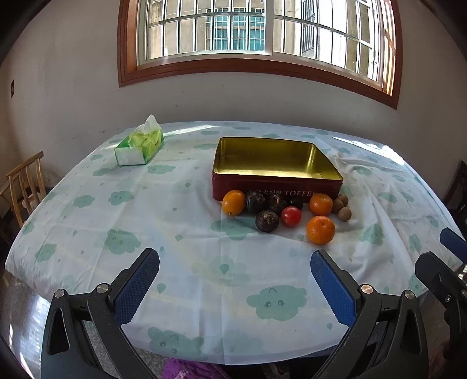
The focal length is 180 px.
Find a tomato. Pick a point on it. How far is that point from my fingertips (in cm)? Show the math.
Where the fingertips would meet: at (234, 244), depth ≈ 13.1 cm
Tomato: at (291, 216), depth ≈ 25.0 cm
Forward = object depth - fingertip depth = 25.0 - 13.1 = 11.9 cm
Right of the fingertips ≈ 8.2 cm
Down from the fingertips ≈ -0.7 cm
Straight-line distance = √(forward² + right² + down²) = √(11.9² + 8.2² + (-0.7)²) = 14.5 cm
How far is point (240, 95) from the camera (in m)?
0.724
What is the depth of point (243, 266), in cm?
20.8
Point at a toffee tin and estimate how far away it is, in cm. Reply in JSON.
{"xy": [277, 187], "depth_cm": 28.8}
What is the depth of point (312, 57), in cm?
72.0
